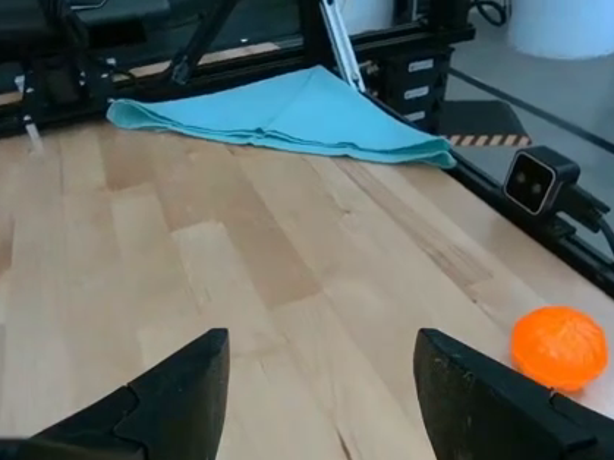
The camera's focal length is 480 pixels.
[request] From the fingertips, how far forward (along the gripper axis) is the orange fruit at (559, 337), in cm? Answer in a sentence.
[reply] The fingertips would draw even with the orange fruit at (559, 337) after a forward move of 14.9 centimeters.
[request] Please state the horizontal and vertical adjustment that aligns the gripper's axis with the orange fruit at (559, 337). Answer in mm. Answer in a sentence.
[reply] Aligning the claw with the orange fruit at (559, 337) in the gripper's frame takes 152 millimeters to the right and 78 millimeters down.
